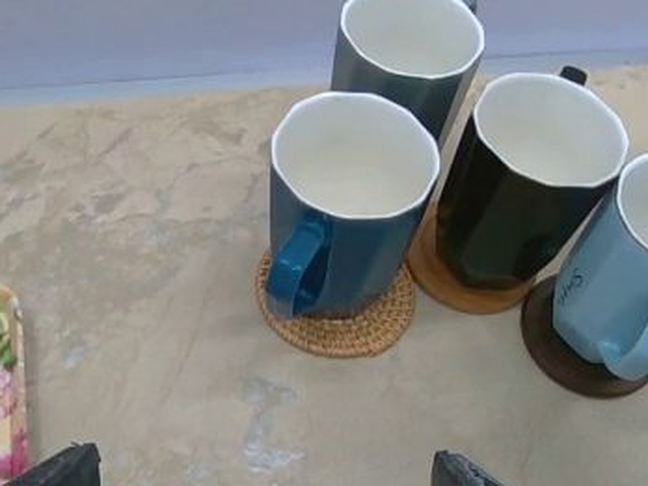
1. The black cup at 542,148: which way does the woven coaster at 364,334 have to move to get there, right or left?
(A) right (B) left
A
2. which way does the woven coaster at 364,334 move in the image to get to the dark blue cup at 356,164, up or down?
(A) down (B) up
B
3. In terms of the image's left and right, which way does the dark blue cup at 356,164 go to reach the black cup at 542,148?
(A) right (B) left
A
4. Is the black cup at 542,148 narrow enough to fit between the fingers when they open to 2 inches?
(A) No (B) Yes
A
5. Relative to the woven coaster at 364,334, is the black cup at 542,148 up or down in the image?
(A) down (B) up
B
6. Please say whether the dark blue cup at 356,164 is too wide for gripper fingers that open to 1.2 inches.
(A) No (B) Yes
B
